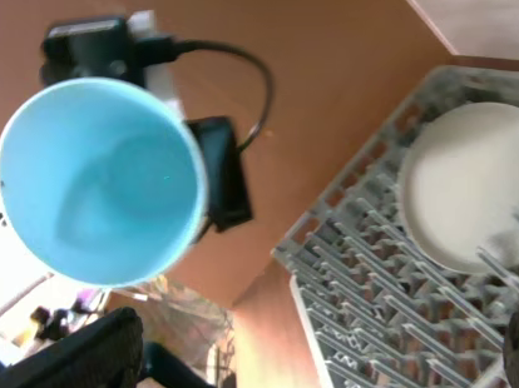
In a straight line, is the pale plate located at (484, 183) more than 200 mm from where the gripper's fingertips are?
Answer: Yes
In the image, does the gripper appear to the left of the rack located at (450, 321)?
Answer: Yes
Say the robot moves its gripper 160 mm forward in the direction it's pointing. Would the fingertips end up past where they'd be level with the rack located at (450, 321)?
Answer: No
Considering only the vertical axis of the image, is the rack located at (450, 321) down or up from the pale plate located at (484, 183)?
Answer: Down
